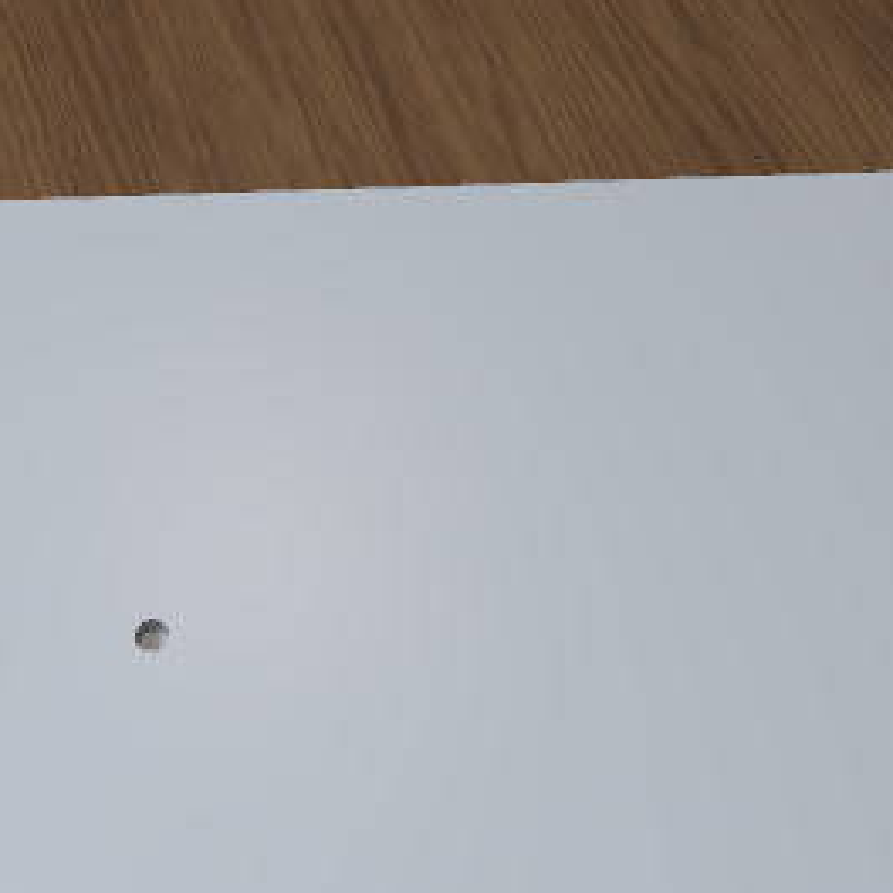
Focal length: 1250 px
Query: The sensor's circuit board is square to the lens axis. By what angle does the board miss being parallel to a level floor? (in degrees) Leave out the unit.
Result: 29
